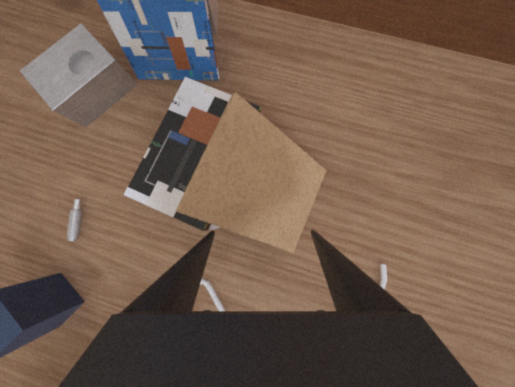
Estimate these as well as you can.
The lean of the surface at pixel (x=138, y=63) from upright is 23 degrees.
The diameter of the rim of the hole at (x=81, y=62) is 2.5cm.
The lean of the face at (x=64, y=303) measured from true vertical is 0 degrees.
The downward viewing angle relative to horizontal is 82 degrees.
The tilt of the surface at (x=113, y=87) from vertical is 0 degrees.
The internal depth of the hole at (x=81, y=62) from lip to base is 0.4cm.
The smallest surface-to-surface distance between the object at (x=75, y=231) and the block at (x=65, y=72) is 7.6cm.
